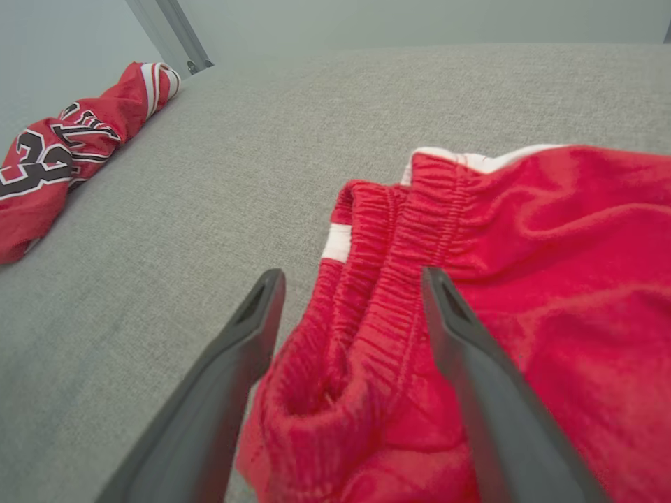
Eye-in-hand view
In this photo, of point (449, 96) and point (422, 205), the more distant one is point (449, 96).
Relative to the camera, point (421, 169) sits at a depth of 0.118 meters.
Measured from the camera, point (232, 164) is 0.257 meters away.
